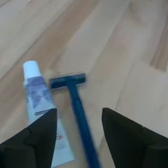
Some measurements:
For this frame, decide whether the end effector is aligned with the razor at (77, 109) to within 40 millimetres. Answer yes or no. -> Yes.
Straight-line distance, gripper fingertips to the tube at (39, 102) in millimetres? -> 47
